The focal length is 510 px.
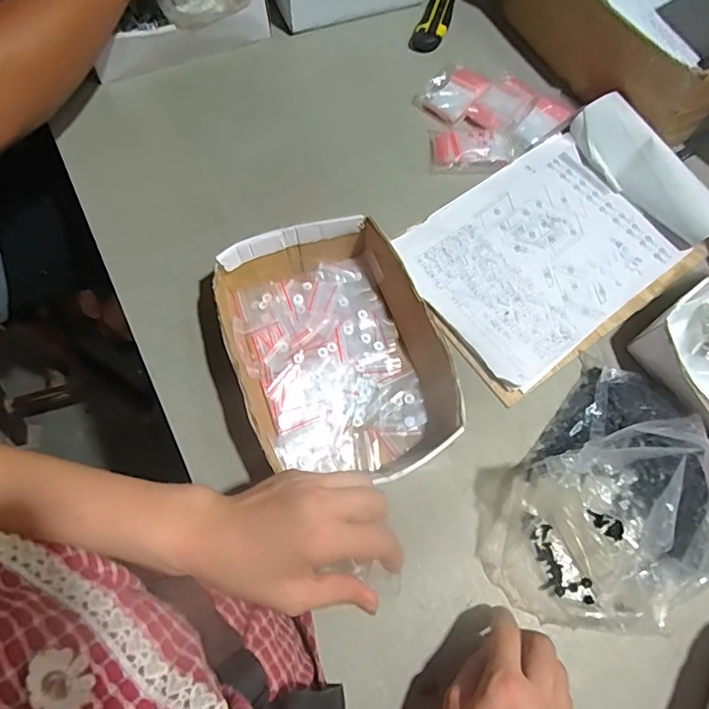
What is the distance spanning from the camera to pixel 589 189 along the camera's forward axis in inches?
23.26

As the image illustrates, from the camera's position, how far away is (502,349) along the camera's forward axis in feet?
1.706

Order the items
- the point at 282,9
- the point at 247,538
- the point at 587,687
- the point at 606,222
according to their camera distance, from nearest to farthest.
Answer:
the point at 247,538, the point at 587,687, the point at 606,222, the point at 282,9

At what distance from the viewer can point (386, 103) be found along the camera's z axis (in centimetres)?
63.8

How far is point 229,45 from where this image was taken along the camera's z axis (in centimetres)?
64.6

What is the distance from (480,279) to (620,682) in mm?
384

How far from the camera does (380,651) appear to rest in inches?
16.39

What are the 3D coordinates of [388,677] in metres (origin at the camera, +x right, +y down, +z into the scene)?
(0.028, 0.258, 0.410)

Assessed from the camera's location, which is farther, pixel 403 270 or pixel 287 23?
pixel 287 23

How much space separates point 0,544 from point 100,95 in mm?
550

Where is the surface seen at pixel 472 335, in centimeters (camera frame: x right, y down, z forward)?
(12.3, -2.0, 52.5)

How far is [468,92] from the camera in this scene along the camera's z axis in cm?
62.5

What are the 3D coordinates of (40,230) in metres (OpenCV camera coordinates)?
(-0.441, -0.175, 0.730)

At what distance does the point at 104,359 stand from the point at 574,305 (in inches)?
44.19

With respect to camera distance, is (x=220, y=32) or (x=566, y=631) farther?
(x=220, y=32)

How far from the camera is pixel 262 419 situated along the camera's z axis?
1.523 ft

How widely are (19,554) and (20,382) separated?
4.289 feet

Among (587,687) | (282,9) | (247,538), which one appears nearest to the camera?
(247,538)

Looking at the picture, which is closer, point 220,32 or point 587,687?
point 587,687

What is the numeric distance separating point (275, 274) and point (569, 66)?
47.9 centimetres

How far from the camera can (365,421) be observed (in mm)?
490

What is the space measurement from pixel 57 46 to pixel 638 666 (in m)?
0.728

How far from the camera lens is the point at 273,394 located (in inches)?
19.18
